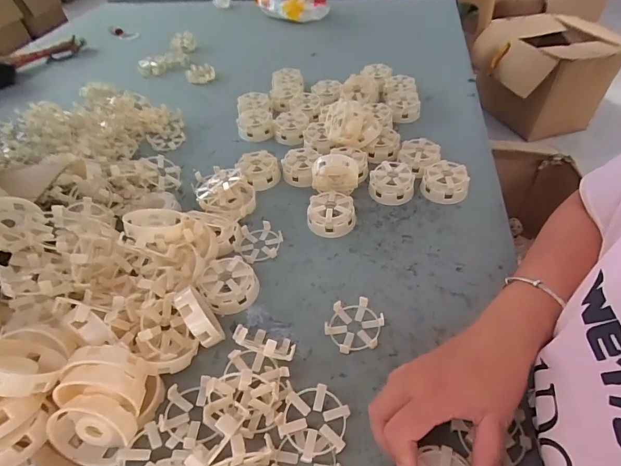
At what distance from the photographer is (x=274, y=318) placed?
416mm

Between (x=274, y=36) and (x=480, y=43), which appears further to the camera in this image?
(x=480, y=43)

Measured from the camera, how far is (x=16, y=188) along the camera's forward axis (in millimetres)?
528

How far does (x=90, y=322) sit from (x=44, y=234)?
14.8cm

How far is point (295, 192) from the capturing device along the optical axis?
0.568m

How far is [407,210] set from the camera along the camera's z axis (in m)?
0.515

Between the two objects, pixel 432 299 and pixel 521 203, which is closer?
pixel 432 299

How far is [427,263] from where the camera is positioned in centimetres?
44.9

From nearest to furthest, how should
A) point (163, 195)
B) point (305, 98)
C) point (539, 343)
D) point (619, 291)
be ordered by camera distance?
1. point (619, 291)
2. point (539, 343)
3. point (163, 195)
4. point (305, 98)

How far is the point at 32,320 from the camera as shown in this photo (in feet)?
1.262

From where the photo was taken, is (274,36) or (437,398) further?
(274,36)

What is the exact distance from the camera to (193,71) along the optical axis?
86.7 centimetres

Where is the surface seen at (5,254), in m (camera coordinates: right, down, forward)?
(-0.325, 0.024, 0.413)

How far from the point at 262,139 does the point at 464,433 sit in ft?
1.801

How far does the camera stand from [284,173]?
0.584 meters

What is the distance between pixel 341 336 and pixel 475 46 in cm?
178.0

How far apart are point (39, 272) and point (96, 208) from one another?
0.131 metres

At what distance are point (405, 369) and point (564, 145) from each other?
6.880 feet

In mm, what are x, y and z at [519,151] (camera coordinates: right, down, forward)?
(632, -243, 1068)

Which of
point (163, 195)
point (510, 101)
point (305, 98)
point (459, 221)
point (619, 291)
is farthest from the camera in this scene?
point (510, 101)

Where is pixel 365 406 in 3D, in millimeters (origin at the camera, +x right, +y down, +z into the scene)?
(54, 168, 339)

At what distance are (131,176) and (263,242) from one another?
240 mm

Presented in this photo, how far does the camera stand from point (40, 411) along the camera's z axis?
31.8 cm
